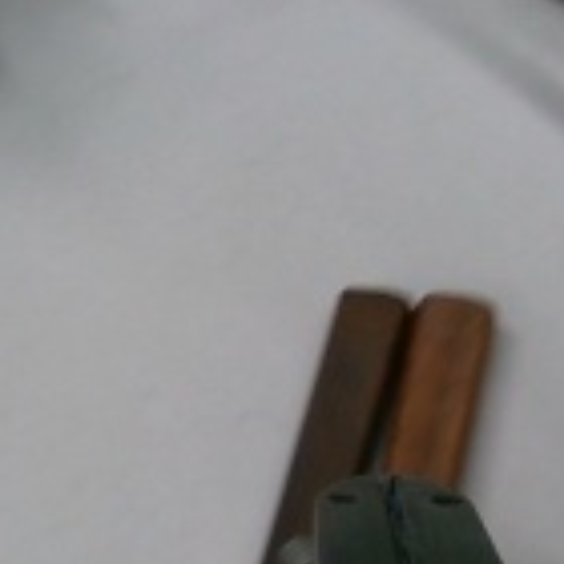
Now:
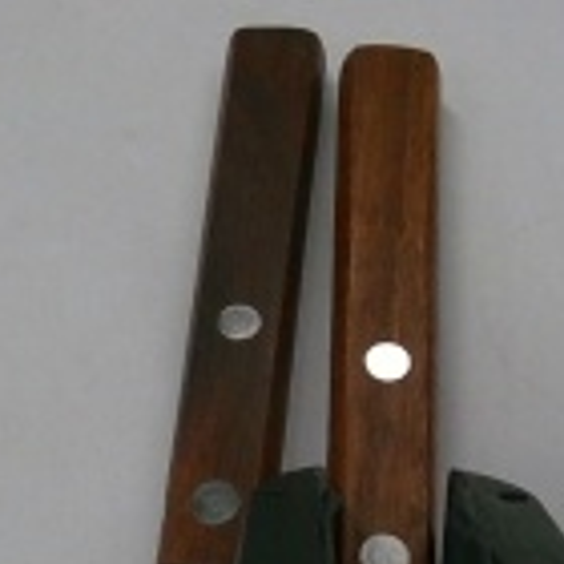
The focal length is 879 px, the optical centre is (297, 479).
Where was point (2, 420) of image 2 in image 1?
out of view
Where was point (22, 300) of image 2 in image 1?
[87, 552]
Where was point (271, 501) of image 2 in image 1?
on the gripper
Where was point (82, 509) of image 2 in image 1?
out of view
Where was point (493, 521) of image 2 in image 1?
on the gripper
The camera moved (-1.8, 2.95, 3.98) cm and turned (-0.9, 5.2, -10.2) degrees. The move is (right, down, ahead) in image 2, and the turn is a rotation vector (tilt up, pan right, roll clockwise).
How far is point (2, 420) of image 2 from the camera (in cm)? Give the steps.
In image 1: out of view, so can't triangulate
Depth ≈ 12.0 cm
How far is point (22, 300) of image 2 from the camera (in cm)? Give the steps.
In image 1: (87, 552)
Lens distortion: small
Corrected for the turn = (87, 552) rotated by (0.9, -5.2, 10.2) degrees = (-8, 493)
Parallax in y = 493 - 300 = 193 px
Pixels from centre = 493 - 479 = 14 px
Depth = (focal length · move down - pixels from centre · move ahead) / parallax = (879 · 2.95 - 14 · 3.98) / 193 = (2593.05 - 55.72) / 193 = 2537.33 / 193 = 13.1 cm
